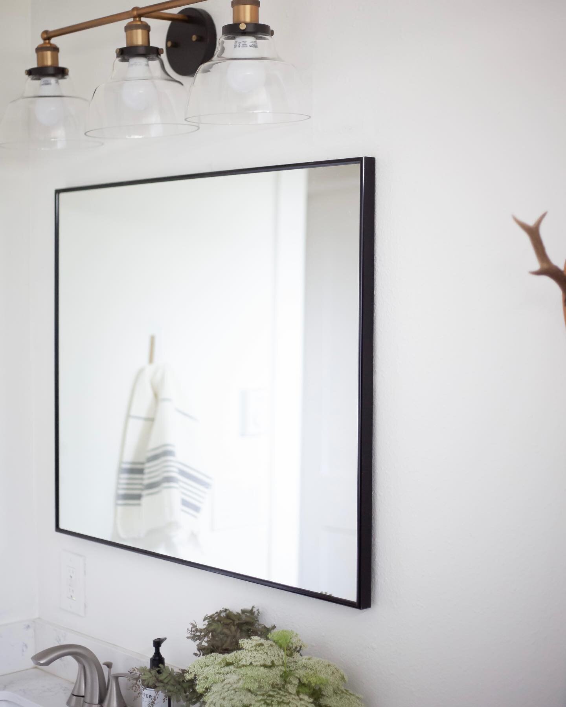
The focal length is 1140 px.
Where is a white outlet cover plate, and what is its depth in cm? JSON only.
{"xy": [72, 583], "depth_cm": 210.1}
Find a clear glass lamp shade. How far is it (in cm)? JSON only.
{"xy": [247, 85], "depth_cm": 152.8}
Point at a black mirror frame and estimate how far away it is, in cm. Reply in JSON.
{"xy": [362, 380], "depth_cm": 163.9}
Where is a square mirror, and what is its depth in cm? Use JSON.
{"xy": [222, 373], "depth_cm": 182.7}
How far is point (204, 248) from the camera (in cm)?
184.1
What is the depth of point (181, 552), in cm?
188.2
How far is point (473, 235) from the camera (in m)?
1.55
